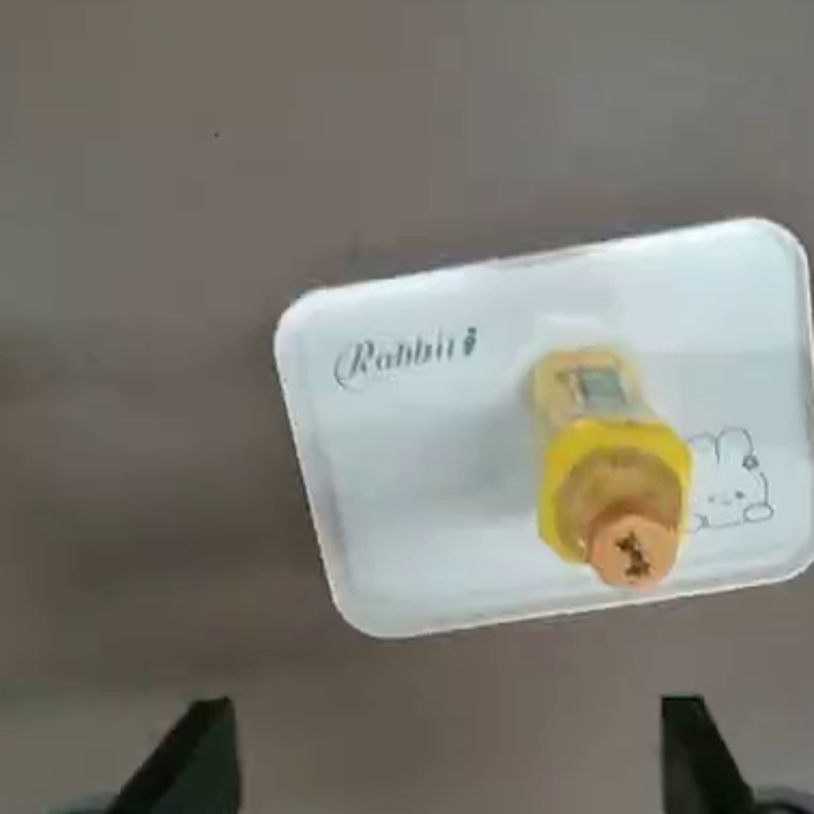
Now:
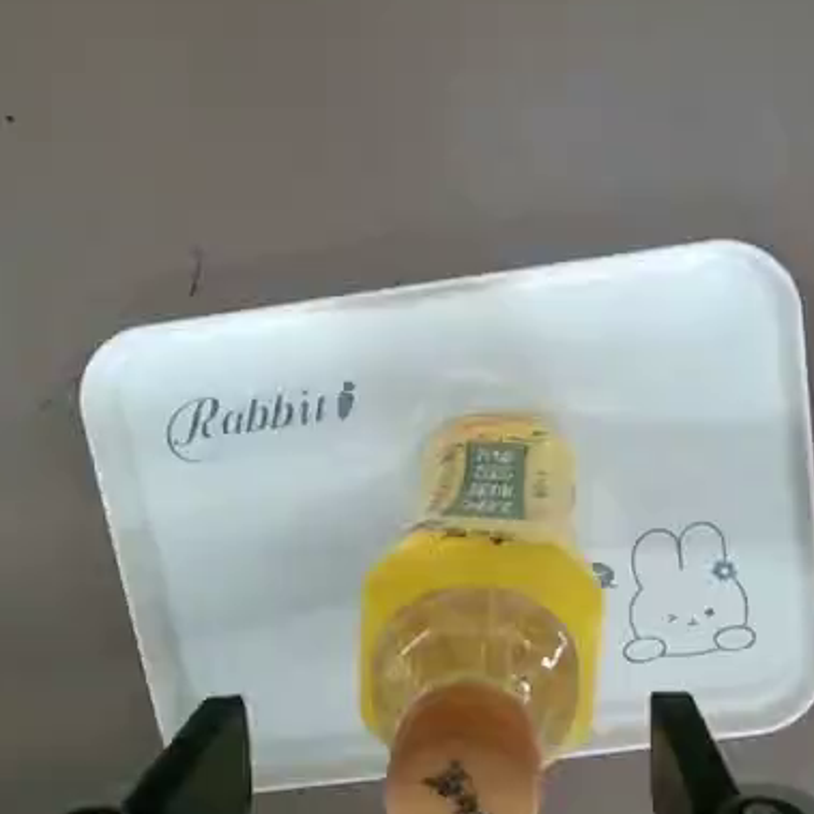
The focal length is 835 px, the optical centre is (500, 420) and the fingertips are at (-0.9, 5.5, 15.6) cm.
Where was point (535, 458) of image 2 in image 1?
[624, 379]
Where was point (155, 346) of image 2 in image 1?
[326, 305]
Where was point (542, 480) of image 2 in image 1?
[632, 394]
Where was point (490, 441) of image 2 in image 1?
[590, 367]
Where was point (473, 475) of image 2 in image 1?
[588, 389]
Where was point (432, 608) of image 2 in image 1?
[598, 460]
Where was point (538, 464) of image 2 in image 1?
[626, 383]
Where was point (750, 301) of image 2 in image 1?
[772, 262]
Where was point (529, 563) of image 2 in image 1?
[651, 436]
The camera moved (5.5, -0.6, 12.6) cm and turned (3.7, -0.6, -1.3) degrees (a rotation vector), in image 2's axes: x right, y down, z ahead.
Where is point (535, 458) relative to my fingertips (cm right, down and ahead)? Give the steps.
Same point in image 1: (624, 379)
Lens distortion: small
Corrected for the turn = (624, 379) rotated by (-3.7, 0.6, 1.3) degrees = (633, 436)
Parallax in x = 633 - 535 = 98 px
Pixels from centre = 633 - 500 = 133 px
Depth = (focal length * move right - pixels from centre * move ahead) / parallax = (835 * 5.5 - 133 * 12.6) / 98 = (4592.5 - 1675.8) / 98 = 2916.7 / 98 = 29.8 cm
Right of the camera = (x - centre x) * depth / focal length = (535 - 500) * 29.8 / 835 = 1.2 cm
Down from the camera = (y - centre y) * depth / focal length = (458 - 420) * 29.8 / 835 = 1.4 cm
Offset = (right, down, depth) - fingertips = (1.2, 1.4, 29.8) - (-0.9, 5.5, 15.6) = (2.1, -4.1, 14.2) cm
Between the fingers? no
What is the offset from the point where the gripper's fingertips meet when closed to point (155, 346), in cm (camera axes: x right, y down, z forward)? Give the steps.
Same point in image 1: (326, 305)
Lens distortion: small
Corrected for the turn = (326, 305) rotated by (-3.7, 0.6, 1.3) degrees = (338, 356)
Parallax in x = 338 - 155 = 183 px
Pixels from centre = 338 - 500 = -162 px
Depth = (focal length * move right - pixels from centre * move ahead) / parallax = (835 * 5.5 - (-162) * 12.6) / 183 = (4592.5 - (-2041.2)) / 183 = 6633.7 / 183 = 36.2 cm
Right of the camera = (x - centre x) * depth / focal length = (155 - 500) * 36.2 / 835 = -15.0 cm
Down from the camera = (y - centre y) * depth / focal length = (346 - 420) * 36.2 / 835 = -3.2 cm
Offset = (right, down, depth) - fingertips = (-15.0, -3.2, 36.2) - (-0.9, 5.5, 15.6) = (-14.1, -8.7, 20.6) cm
Between the fingers? no
